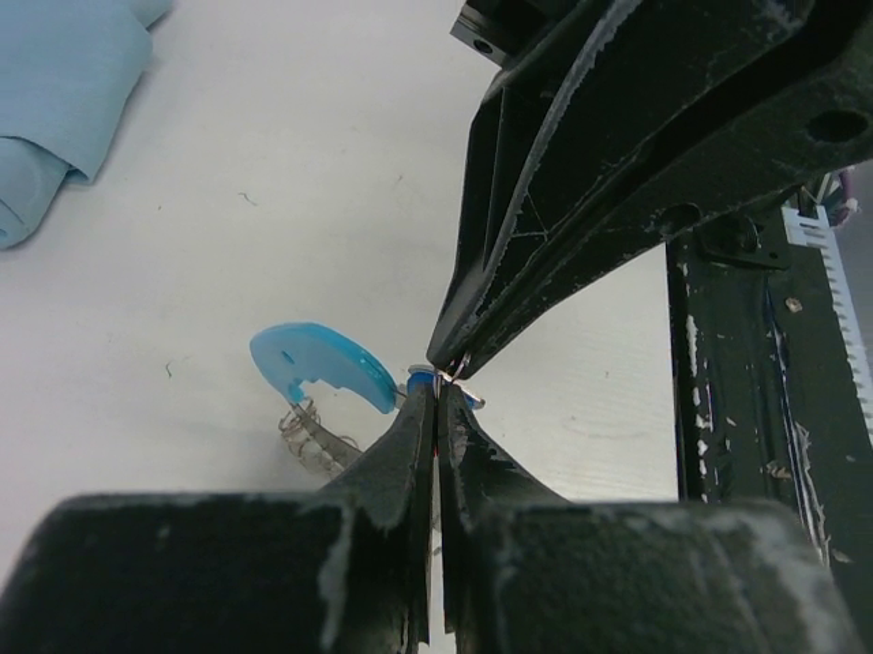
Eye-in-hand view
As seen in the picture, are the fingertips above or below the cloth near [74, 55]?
below
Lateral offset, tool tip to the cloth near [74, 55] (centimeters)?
24.9 centimeters to the left
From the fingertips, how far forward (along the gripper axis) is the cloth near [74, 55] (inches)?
11.6 inches
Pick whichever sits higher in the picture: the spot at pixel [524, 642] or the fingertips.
the fingertips
